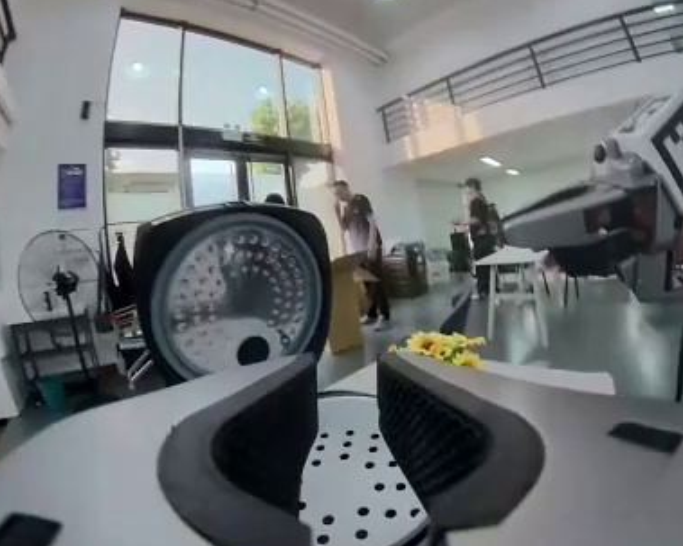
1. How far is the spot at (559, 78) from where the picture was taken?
266 centimetres
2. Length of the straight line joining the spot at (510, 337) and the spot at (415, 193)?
422 centimetres
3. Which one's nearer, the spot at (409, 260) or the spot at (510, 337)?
the spot at (510, 337)
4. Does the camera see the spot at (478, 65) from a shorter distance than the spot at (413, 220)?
yes
